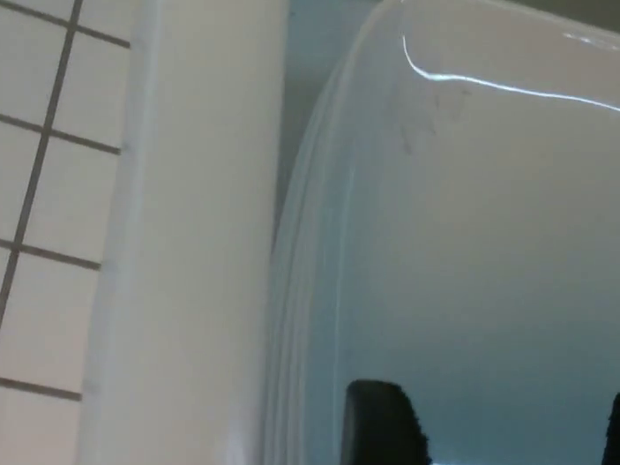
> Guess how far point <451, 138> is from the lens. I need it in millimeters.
235 mm
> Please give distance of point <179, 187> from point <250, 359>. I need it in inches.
0.9 in
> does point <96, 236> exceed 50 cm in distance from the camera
No
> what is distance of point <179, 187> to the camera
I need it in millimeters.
99 mm
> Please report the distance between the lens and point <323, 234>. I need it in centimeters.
20.7 cm
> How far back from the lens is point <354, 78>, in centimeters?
22.0 cm
